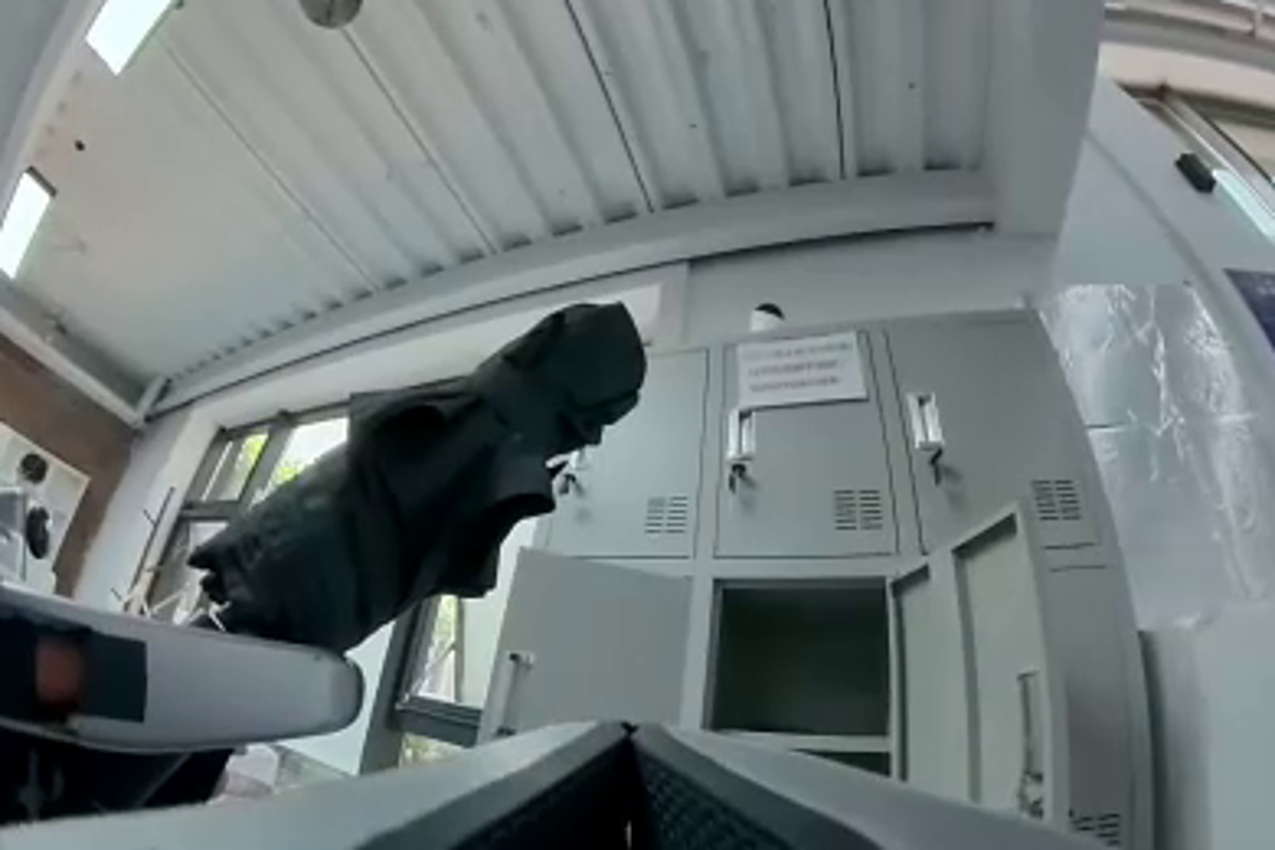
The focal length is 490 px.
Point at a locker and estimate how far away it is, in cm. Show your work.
Location: (802, 472)
Opposite edges: (721, 453), (885, 444)
Span in the image = √((885 − 721)² + (453 − 444)²) = 164 px
True span ≈ 25.1 cm
Distance = focal length × true span ÷ span in the image = 490 × 25.1 ÷ 164 = 75.0 cm
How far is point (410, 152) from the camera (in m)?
1.559
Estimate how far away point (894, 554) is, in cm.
62.8
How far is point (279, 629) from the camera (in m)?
0.129
